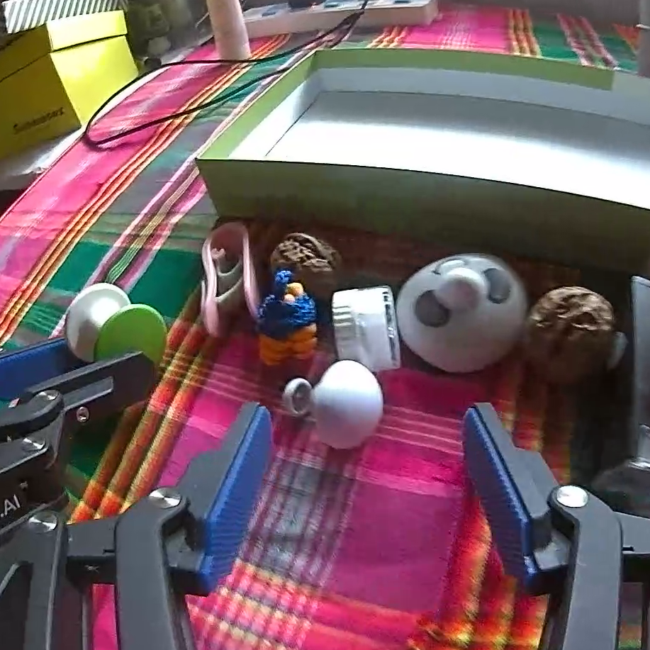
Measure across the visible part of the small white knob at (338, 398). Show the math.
Actual size ≈ 2.4 cm
Opposite edges: (312, 429), (366, 368)
Size in pixels = √((366 - 312)² + (429 - 368)²) = 81 px
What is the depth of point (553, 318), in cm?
12.1
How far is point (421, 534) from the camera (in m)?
0.111
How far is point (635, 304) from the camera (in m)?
0.118
